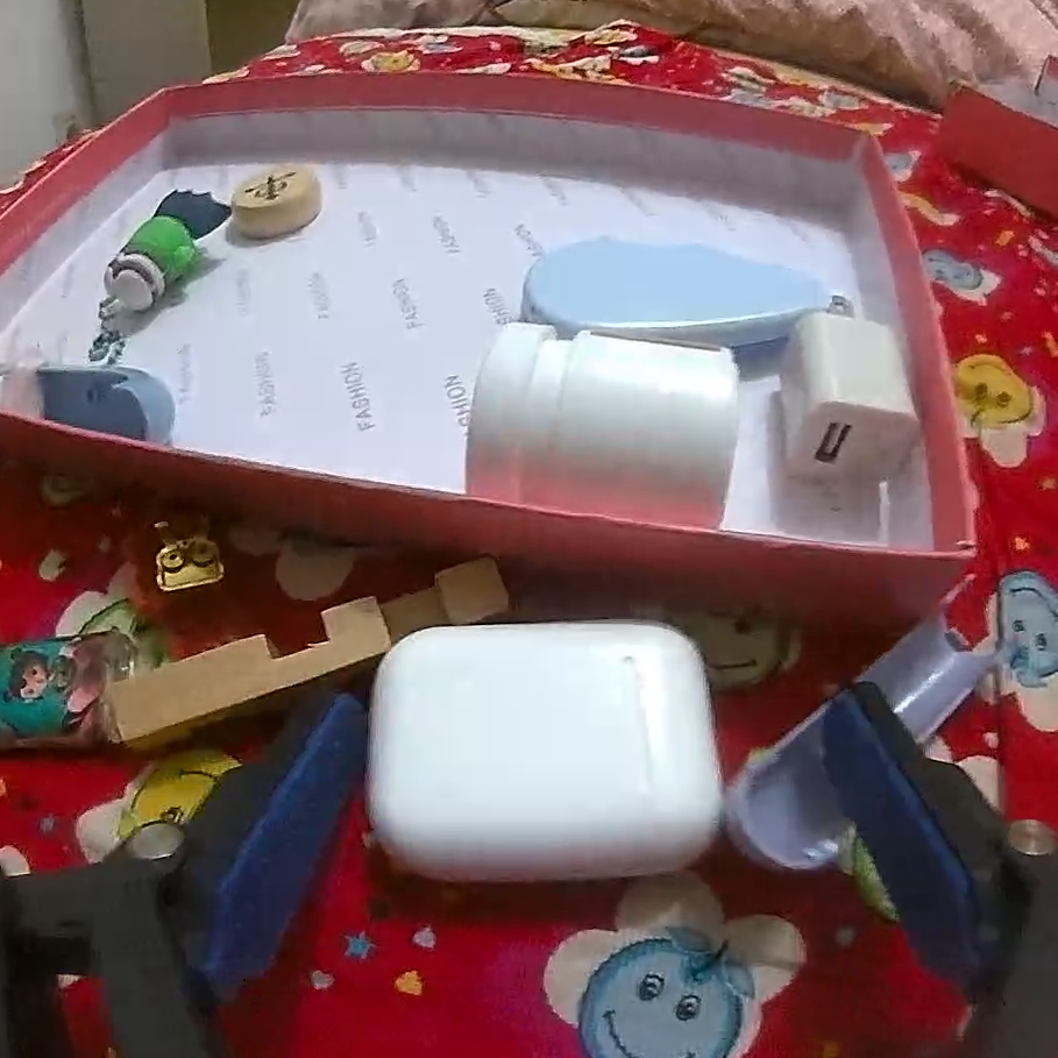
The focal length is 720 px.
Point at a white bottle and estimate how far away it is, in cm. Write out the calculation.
Pixel: (603, 432)
Opposite edges: (471, 407), (735, 443)
Apparent size = √((735 - 471)² + (443 - 407)²) = 266 px
Real size ≈ 4.3 cm
Depth = focal length · real size / apparent size = 720 · 4.3 / 266 = 11.6 cm
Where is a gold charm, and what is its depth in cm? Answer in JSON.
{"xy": [190, 560], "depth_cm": 12.1}
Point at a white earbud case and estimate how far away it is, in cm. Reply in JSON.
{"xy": [545, 752], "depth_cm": 9.9}
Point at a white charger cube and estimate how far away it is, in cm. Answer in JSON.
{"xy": [853, 409], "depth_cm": 13.6}
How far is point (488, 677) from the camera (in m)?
0.11
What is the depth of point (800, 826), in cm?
9.6
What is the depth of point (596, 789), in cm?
9.6
